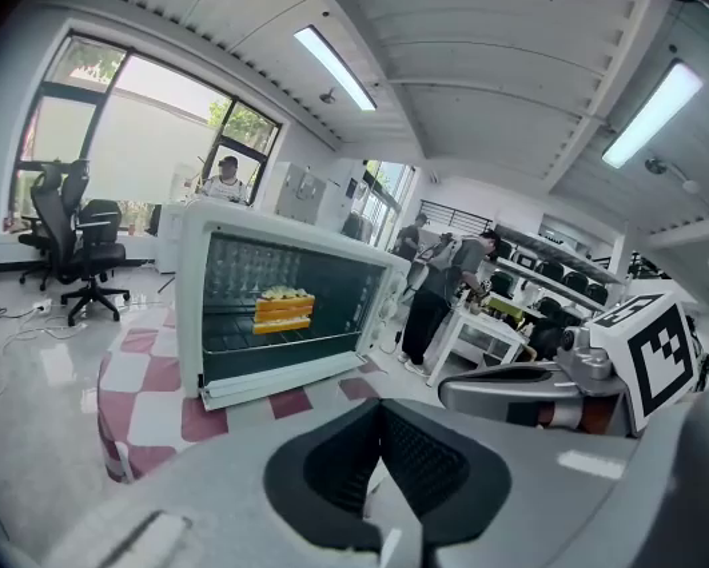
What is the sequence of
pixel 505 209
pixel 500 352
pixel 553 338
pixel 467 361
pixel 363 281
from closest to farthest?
pixel 363 281
pixel 553 338
pixel 500 352
pixel 467 361
pixel 505 209

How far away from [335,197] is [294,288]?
418.3 cm

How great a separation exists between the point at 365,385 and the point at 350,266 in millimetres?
252

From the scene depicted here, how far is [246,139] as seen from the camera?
2.781 m

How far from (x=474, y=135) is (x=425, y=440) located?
3.297 metres

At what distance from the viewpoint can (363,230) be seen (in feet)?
15.347

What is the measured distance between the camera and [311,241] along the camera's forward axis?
0.264 meters

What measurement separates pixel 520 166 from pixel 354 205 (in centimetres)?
334.2

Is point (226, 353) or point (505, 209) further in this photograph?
point (505, 209)

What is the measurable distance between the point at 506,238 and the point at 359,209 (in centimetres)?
327.3

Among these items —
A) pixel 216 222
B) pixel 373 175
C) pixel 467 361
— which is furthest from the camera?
pixel 373 175

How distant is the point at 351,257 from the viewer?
333 millimetres

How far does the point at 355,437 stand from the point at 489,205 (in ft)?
15.409

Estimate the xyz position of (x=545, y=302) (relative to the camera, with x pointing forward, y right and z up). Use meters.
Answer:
(1.857, 2.336, -0.185)

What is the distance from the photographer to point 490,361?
1565mm

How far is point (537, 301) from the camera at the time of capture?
2.058m

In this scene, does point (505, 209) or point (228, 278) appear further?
point (505, 209)

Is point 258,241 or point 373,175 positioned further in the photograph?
point 373,175

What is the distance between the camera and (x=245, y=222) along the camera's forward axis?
200 millimetres

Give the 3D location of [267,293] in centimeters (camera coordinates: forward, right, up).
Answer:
(30.2, -13.4, -1.3)

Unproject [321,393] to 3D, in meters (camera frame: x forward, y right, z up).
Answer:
(0.339, -0.065, -0.200)

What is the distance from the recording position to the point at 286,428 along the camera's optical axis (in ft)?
0.223

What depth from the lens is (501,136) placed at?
188.0cm
